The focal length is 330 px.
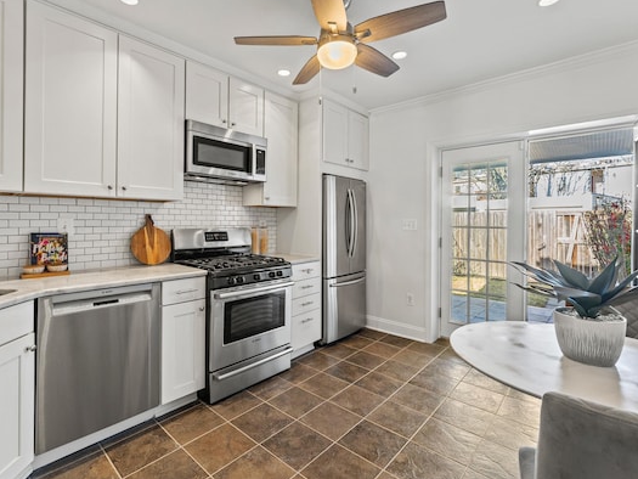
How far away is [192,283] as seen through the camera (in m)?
2.28

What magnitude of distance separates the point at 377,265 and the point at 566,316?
2.80 meters

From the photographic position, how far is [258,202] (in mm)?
3272

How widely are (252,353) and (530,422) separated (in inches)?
76.8

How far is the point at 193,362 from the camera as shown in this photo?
7.51 ft

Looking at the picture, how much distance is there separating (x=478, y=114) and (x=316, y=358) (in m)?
2.86

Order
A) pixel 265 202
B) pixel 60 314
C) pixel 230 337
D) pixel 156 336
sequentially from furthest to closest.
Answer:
pixel 265 202
pixel 230 337
pixel 156 336
pixel 60 314

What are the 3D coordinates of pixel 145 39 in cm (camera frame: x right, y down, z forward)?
(-127, -145, 233)

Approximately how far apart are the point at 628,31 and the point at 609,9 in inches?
17.0

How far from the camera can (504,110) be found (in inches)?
126

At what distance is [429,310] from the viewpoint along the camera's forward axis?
3.66 m

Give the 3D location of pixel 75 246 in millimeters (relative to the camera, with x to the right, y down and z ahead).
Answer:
(-1751, 47, 2287)

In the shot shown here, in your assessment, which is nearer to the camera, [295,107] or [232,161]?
[232,161]

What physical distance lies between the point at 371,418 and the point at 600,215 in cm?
311

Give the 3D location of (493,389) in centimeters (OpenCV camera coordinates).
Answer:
(135, 116, 267)

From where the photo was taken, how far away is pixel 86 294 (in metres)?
1.77

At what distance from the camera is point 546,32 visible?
2.46 m

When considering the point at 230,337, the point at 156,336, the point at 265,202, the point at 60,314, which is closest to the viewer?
the point at 60,314

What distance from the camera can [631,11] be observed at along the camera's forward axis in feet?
7.35

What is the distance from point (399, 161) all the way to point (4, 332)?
362 cm

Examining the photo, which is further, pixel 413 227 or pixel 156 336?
pixel 413 227

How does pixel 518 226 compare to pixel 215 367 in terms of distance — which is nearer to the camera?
pixel 215 367

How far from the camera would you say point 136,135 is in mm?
2307
